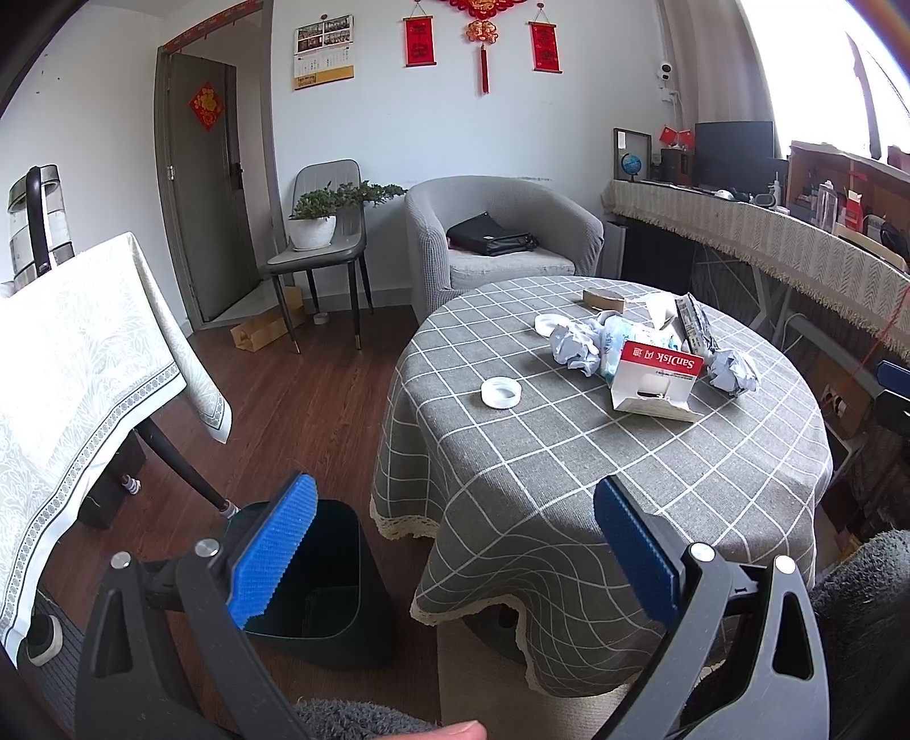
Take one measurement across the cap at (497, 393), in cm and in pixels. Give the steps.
True span ≈ 3.3 cm
Endpoints: (480, 393), (521, 393)
Apparent span = 521 − 480 = 41 px
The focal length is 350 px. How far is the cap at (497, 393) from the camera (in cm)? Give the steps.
Depth = focal length × true span ÷ apparent span = 350 × 3.3 ÷ 41 = 28.2 cm
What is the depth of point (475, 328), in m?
0.388
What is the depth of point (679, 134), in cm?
125.3
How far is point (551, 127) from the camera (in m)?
1.370
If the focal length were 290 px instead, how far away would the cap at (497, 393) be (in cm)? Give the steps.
Depth = focal length × true span ÷ apparent span = 290 × 3.3 ÷ 41 = 23.3 cm
